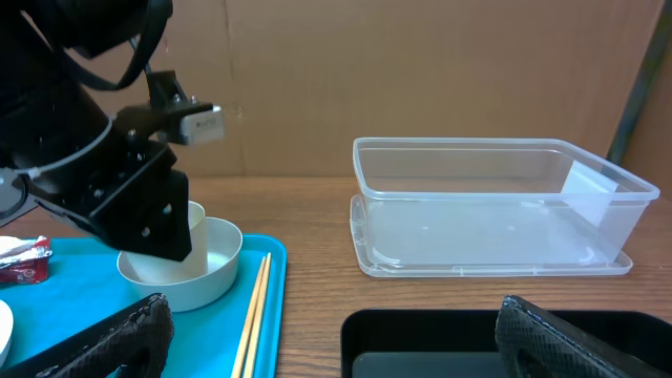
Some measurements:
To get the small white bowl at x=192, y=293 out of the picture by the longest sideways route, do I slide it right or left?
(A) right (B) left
(A)
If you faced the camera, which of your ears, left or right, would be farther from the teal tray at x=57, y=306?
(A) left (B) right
(A)
